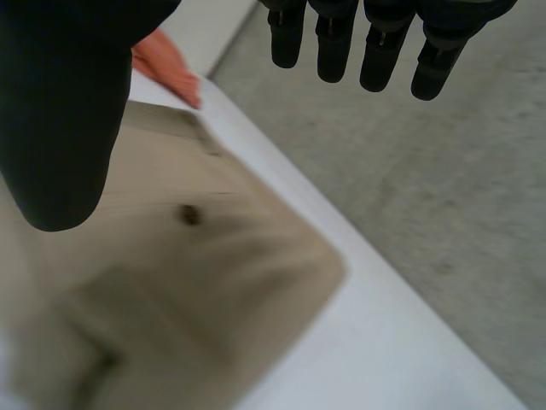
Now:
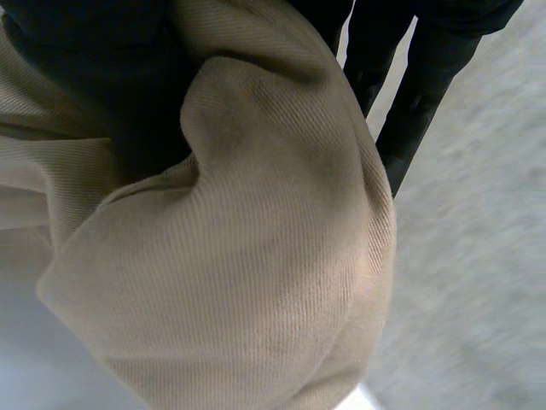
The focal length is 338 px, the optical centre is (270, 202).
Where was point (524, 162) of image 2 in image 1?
out of view
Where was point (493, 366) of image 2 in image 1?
out of view
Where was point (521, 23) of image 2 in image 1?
out of view
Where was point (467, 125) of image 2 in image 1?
[531, 87]
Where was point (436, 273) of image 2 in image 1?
[506, 223]
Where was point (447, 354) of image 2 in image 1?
[519, 291]
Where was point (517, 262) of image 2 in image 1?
out of view
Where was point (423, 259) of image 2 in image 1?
[493, 212]
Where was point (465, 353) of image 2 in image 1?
[536, 289]
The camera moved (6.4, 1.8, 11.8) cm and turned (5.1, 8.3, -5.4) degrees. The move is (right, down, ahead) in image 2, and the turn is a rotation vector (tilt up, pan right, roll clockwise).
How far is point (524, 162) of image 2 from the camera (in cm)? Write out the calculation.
Match in image 1: out of view, so can't triangulate
Depth by eye ≈ 48.7 cm
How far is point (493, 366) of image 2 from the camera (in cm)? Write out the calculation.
Match in image 1: out of view, so can't triangulate
Depth by eye ≈ 45.9 cm
